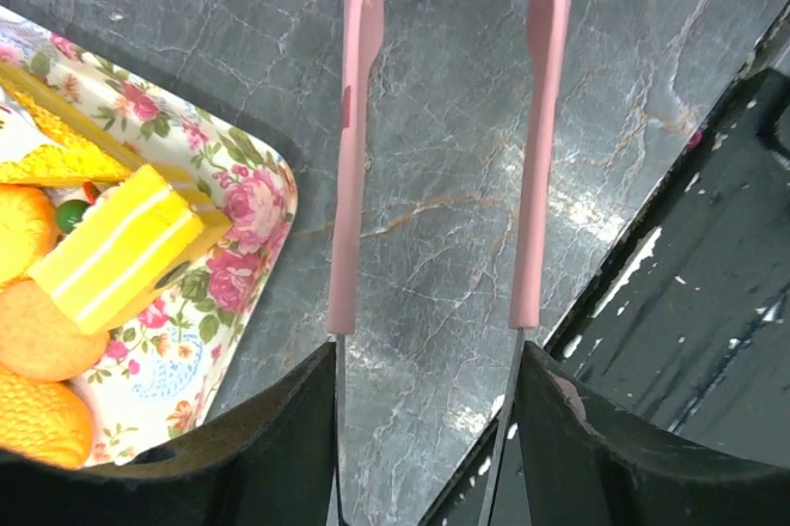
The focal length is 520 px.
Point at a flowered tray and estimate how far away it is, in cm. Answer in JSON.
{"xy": [149, 385], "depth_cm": 22.7}
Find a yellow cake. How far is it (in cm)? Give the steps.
Location: (153, 224)
Opposite edges: (61, 310), (195, 185)
Span in the image = √((195 − 61)² + (310 − 185)²) = 183 px
Actual span ≈ 6.8 cm
Depth = focal length × actual span / span in the image = 520 × 6.8 / 183 = 19.3 cm
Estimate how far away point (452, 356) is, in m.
0.226
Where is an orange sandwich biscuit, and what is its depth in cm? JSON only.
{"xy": [37, 343], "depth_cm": 20.6}
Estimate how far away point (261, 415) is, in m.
0.093
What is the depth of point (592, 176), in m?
0.215
